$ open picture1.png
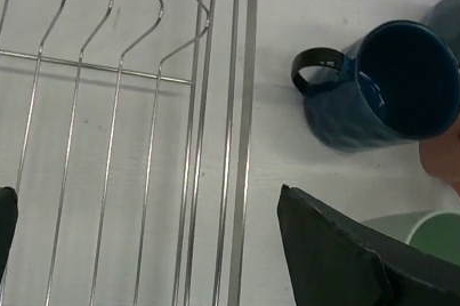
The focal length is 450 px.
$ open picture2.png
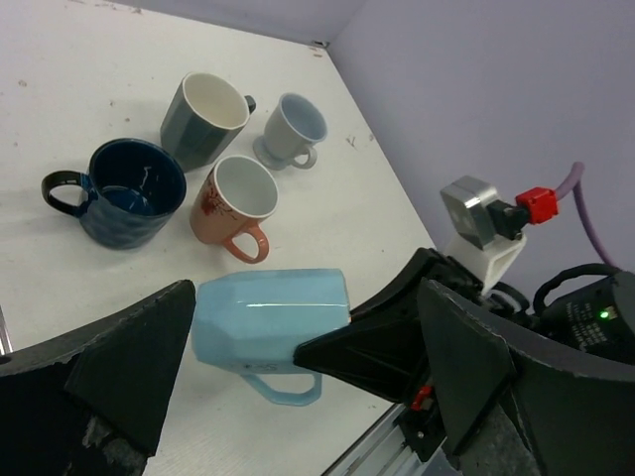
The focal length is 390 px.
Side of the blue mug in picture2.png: left.
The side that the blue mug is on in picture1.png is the right.
